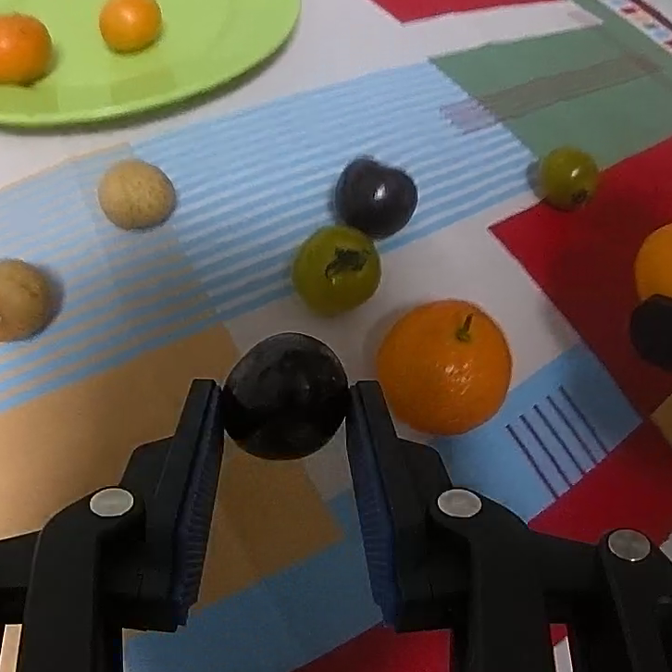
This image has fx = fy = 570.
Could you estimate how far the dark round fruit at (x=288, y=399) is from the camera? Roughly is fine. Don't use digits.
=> eleven centimetres
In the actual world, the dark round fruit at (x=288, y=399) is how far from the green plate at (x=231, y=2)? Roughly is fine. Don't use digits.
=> twenty-six centimetres
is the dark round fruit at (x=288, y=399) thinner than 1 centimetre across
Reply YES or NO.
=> NO
